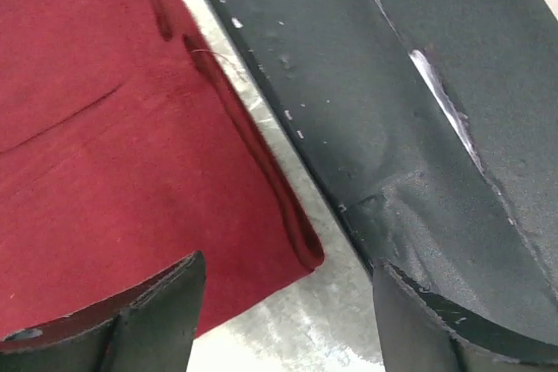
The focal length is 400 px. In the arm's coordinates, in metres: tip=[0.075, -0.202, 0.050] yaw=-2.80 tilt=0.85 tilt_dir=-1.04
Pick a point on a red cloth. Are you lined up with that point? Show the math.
Red cloth: pixel (125, 161)
Where the gripper would land if lowered straight down: (311, 251)
Gap right in the picture: about -0.099 m
Gap up in the picture: about 0.045 m
Picture right, in the arm's axes = (cos(yaw), sin(yaw)) = (cos(-2.80), sin(-2.80)) = (-0.942, -0.335)
Picture up, in the arm's axes = (-sin(yaw), cos(yaw)) = (0.335, -0.942)
Move = gap right * picture right + gap up * picture up = -0.099 * (-0.942, -0.335) + 0.045 * (0.335, -0.942) = (0.108, -0.009) m
Goal = tip + move = (0.075, -0.202) + (0.108, -0.009) = (0.183, -0.211) m
Distance to move = sqrt(0.108^2 + (-0.009)^2) = 0.108 m
Lined up (within 0.02 m)? 0.108 >= 0.02, so no
